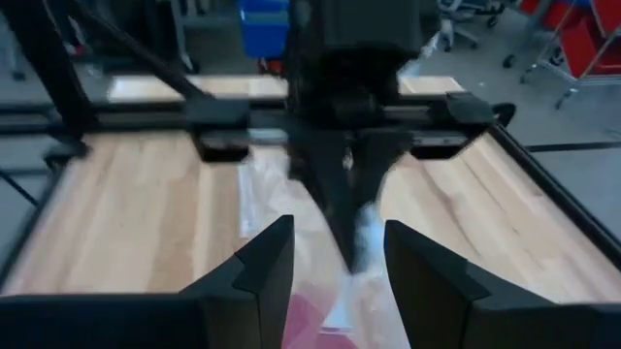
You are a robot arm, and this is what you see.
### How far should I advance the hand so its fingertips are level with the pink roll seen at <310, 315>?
I'd say 0.165 m.

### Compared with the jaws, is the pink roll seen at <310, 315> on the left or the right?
left

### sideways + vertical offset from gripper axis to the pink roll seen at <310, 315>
Go 0.013 m left and 0.201 m down.

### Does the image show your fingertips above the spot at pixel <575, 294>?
Yes.

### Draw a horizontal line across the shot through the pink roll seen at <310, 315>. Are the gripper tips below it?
No.

